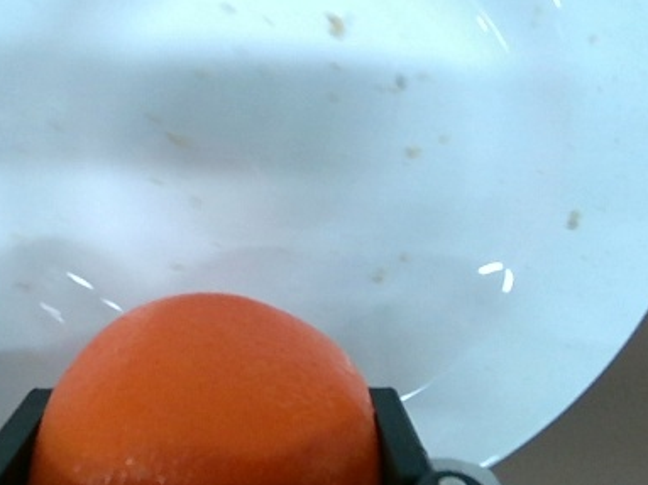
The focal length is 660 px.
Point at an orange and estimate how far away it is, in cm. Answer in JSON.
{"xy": [208, 428], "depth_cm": 11.3}
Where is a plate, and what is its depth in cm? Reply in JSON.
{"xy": [334, 39], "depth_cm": 17.8}
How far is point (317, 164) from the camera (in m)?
0.190
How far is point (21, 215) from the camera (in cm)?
18.0
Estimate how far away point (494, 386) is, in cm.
21.3
